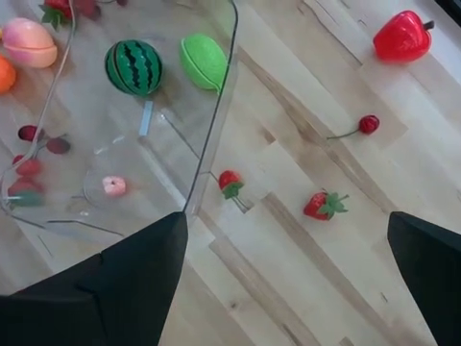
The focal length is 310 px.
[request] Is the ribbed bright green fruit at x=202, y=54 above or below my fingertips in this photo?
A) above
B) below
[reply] A)
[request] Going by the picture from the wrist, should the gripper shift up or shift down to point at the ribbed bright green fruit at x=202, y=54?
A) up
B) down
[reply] A)
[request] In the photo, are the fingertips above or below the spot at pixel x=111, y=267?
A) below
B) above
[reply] B)
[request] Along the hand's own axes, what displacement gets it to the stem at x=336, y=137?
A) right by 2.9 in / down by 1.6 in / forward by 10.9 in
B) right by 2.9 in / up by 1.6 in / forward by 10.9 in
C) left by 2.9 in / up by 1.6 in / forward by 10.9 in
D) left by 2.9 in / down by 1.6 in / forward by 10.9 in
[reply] A)
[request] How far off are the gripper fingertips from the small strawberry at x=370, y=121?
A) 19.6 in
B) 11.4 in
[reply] B)
